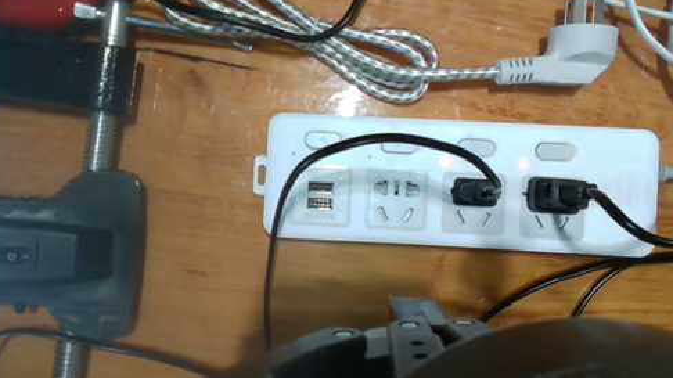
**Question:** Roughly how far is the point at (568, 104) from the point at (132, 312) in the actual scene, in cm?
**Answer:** I get 28.1 centimetres.

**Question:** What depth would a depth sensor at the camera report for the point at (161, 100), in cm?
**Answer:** Maybe 37.3 centimetres.

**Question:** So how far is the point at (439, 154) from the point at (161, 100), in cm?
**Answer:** Looks like 16.9 centimetres.

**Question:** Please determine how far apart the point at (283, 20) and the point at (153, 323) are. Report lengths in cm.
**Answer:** Somewhere around 19.6 centimetres.

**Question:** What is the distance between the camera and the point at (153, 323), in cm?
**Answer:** 37.3 centimetres or so.

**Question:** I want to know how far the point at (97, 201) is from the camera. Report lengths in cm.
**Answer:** I'd estimate 34.1 centimetres.

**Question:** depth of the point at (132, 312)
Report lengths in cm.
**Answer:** It's 34.9 centimetres away.

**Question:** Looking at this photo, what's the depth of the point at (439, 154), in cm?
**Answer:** 34.7 centimetres or so.

